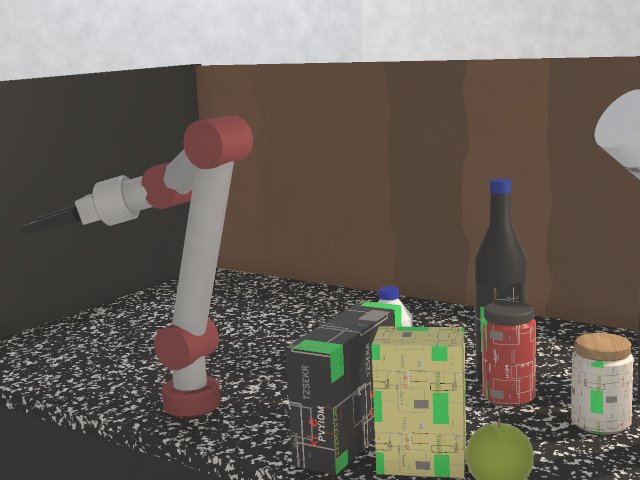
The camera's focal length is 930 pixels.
Along the camera's viewing axis, the box near [335, 387] is 1.11 m out.
Measured from the camera, the jar near [602, 383] is 1.18 m away.
Along the camera's viewing axis, pixel [190, 158] is 1.21 m out.
From the viewpoint of this photo, pixel [414, 447] is 1.10 m away.
